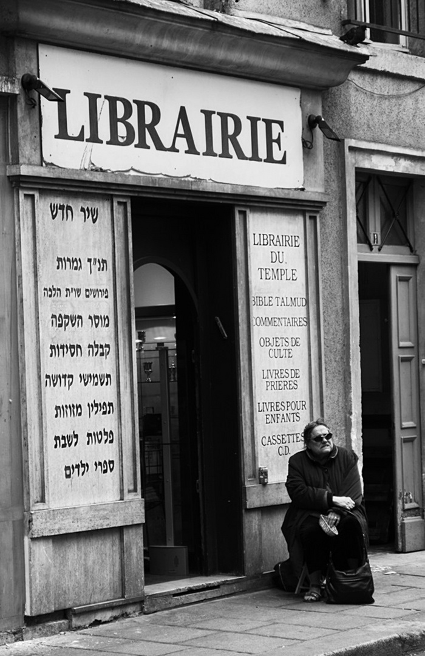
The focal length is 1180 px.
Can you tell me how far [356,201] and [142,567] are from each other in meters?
4.00

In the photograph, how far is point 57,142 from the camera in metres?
7.84

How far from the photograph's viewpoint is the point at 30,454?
24.8ft

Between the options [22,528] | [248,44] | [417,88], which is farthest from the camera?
[417,88]

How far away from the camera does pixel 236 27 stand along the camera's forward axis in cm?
870

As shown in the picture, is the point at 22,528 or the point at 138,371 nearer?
the point at 22,528

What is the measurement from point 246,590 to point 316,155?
11.7 feet

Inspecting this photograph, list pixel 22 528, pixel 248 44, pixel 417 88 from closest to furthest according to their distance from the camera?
pixel 22 528
pixel 248 44
pixel 417 88

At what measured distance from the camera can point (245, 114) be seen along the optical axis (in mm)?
9219

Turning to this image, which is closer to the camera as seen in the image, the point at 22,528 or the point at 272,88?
the point at 22,528

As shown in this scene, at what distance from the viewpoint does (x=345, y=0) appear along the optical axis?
10367 millimetres

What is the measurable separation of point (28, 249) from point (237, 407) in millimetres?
2316

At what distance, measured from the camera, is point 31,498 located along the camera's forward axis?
7.52 meters

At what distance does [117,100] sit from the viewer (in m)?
8.25

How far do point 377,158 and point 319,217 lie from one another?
984 mm

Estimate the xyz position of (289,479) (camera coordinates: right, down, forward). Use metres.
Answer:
(0.57, 1.11, 8.63)

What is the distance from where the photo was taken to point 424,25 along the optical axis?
444 inches

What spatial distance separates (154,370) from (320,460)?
1.65 meters

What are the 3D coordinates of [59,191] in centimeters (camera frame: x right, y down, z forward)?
(-102, -91, 787)

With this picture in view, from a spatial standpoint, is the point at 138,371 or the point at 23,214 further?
the point at 138,371

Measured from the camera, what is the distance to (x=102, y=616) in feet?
26.1

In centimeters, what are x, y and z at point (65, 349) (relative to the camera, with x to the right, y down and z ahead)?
(-98, 14, 785)

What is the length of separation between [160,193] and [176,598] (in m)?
2.92
